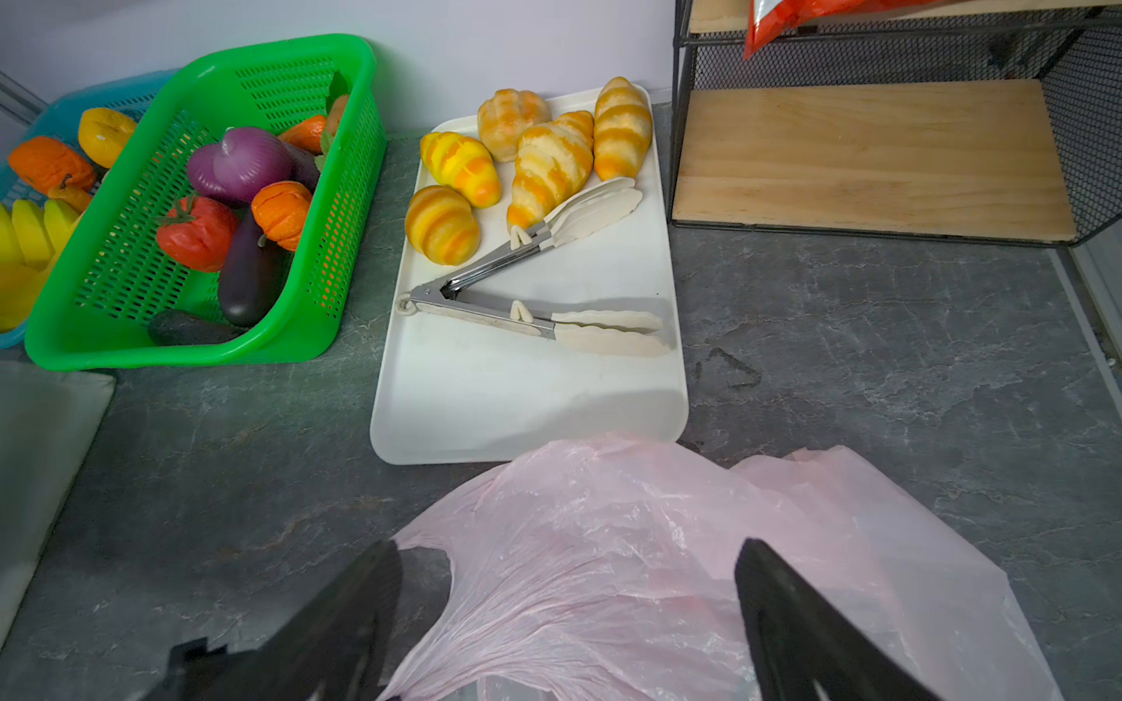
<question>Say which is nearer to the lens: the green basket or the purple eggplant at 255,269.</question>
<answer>purple eggplant</answer>
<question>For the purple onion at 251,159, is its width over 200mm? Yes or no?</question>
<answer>No.</answer>
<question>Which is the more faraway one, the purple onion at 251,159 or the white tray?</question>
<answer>purple onion</answer>
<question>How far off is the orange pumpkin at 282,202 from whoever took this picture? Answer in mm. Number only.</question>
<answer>395</answer>
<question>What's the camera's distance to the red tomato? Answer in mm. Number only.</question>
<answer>410</answer>
